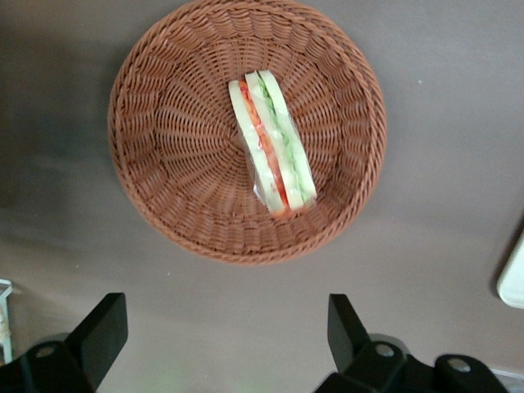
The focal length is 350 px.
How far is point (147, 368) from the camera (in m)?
0.585
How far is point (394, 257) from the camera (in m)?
0.476
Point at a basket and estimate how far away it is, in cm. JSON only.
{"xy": [168, 146], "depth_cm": 42.0}
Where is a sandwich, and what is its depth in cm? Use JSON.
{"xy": [272, 143], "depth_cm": 32.9}
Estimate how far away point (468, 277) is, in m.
0.483
